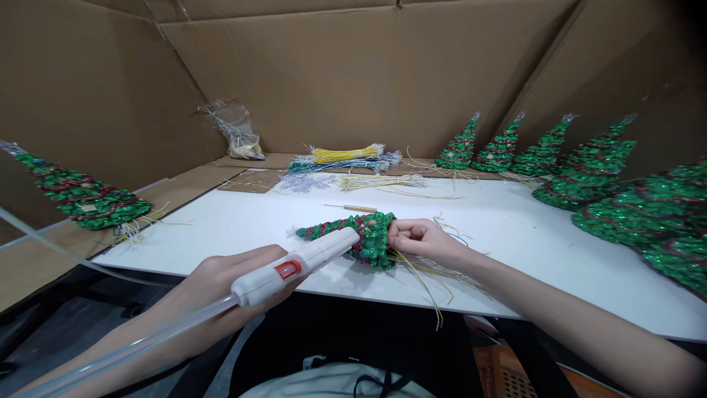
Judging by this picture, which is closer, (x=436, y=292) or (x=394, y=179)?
(x=436, y=292)

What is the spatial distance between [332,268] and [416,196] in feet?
0.943

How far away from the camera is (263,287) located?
0.095 m

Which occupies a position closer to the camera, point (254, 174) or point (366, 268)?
point (366, 268)

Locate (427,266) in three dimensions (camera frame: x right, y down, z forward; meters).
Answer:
(0.109, 0.127, 0.249)

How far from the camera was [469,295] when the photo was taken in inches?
8.64

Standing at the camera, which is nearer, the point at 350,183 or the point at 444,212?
the point at 444,212

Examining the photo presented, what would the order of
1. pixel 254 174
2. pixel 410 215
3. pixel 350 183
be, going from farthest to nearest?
pixel 254 174 > pixel 350 183 > pixel 410 215

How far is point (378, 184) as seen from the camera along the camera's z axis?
470 mm

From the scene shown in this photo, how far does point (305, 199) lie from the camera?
41.3 cm

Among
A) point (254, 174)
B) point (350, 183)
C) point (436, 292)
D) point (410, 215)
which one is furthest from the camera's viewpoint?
point (254, 174)

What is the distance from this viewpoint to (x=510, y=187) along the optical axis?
17.83 inches

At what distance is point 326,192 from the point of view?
0.441 metres

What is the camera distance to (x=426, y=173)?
0.517 m

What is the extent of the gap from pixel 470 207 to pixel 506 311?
24.5cm

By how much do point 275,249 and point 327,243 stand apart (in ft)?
0.186

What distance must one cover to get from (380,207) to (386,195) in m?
0.063

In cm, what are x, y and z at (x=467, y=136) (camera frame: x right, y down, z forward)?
(32.5, -23.9, 48.7)

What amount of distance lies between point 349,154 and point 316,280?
0.475 metres

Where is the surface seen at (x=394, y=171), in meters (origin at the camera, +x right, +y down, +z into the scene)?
(0.131, -0.118, 0.533)

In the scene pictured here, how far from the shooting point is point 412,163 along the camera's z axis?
0.566m

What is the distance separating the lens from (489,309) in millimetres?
206

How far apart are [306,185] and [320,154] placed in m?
0.171
